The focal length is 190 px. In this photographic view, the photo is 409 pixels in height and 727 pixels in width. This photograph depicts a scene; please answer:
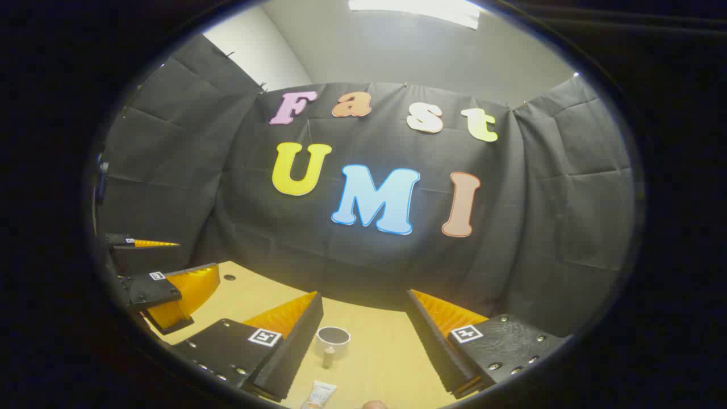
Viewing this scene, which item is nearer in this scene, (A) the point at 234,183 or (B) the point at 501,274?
(B) the point at 501,274

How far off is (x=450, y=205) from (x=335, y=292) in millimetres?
663

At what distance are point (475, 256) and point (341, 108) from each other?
1.175 metres

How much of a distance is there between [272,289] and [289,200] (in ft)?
1.620

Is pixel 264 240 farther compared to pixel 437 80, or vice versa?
pixel 437 80

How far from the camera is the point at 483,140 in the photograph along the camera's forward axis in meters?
0.773

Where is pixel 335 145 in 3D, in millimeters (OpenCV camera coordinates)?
(-152, -381, 898)

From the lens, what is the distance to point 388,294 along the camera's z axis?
70.6 centimetres

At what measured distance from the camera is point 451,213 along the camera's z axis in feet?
2.343

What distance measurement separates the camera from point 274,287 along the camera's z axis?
0.636 m

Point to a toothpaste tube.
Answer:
(321, 393)

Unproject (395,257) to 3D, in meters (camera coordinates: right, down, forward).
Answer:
(0.126, 0.224, 0.726)

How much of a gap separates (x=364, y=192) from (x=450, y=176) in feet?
1.317

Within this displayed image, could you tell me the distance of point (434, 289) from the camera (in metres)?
0.683

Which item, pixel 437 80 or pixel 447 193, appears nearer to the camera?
pixel 447 193

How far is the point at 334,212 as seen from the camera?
81.8 centimetres

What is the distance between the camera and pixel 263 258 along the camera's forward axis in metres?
0.811

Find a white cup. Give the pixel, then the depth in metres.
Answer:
(333, 339), 0.330 metres

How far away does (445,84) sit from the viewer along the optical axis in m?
1.437
